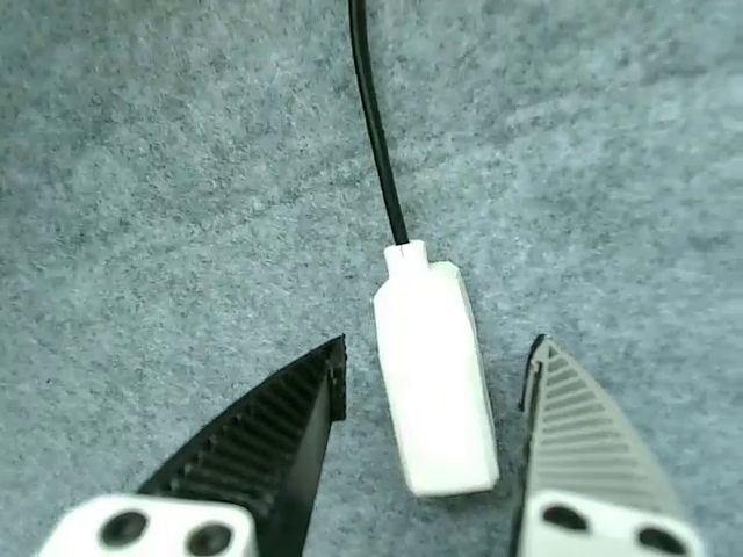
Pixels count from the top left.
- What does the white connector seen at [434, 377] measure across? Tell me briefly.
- Edge to edge, the white connector seen at [434, 377] spans 2.3 centimeters.
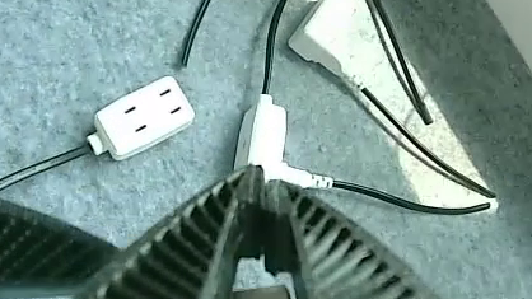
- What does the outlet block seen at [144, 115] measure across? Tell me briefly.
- Edge to edge, the outlet block seen at [144, 115] spans 2.9 centimeters.
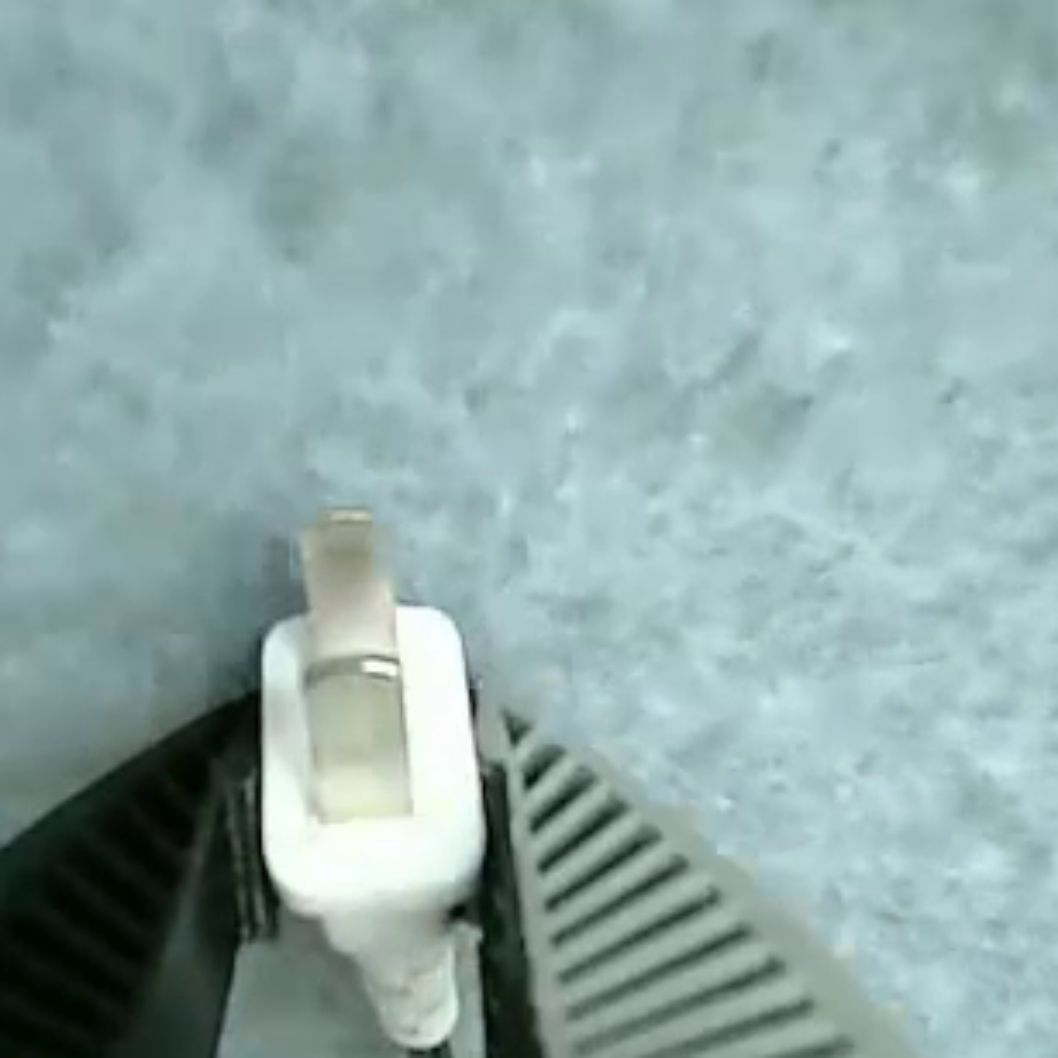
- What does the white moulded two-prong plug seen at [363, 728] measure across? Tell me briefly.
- Edge to edge, the white moulded two-prong plug seen at [363, 728] spans 1.5 centimeters.
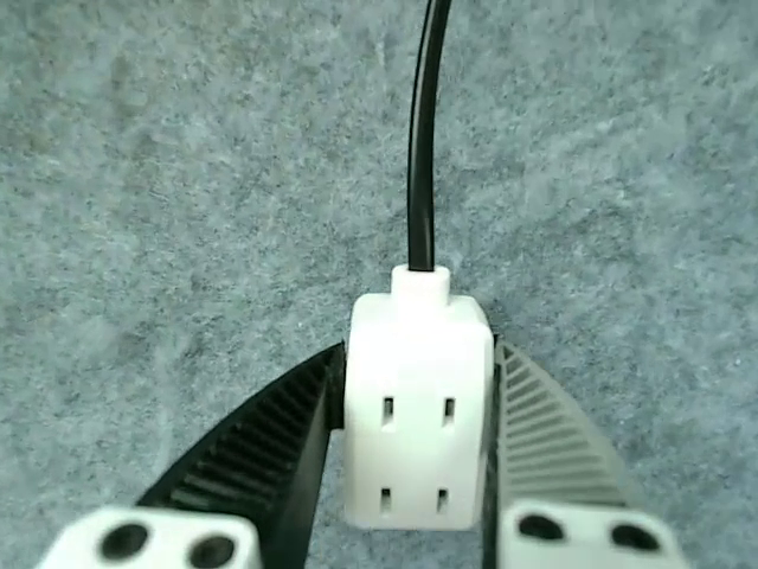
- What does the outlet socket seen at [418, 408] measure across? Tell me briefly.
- Edge to edge, the outlet socket seen at [418, 408] spans 3.0 centimeters.
